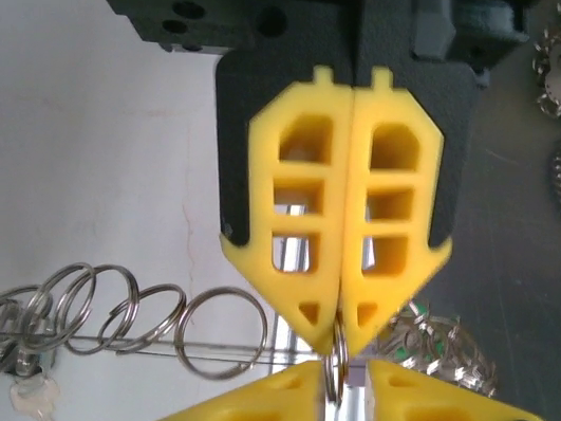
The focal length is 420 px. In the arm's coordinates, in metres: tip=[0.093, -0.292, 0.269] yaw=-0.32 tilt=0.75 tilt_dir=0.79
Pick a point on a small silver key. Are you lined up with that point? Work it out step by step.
Small silver key: pixel (33, 409)
Going straight down, the gripper lands at: (343, 380)
Offset right in the picture ≈ -0.120 m
Offset up in the picture ≈ -0.042 m
Picture right, in the arm's axes = (cos(yaw), sin(yaw)) = (cos(-0.32), sin(-0.32)) = (0.949, -0.315)
Picture up, in the arm's axes = (-sin(yaw), cos(yaw)) = (0.315, 0.949)
Move = offset right × picture right + offset up × picture up = -0.120 × (0.949, -0.315) + (-0.042) × (0.315, 0.949) = (-0.127, -0.002) m
New position = tip + move = (0.093, -0.292) + (-0.127, -0.002) = (-0.034, -0.294) m
Distance to move = √((-0.127)² + (-0.002)²) = 0.127 m
Lined up (within 0.02 m)? 0.127 ≥ 0.02, so no
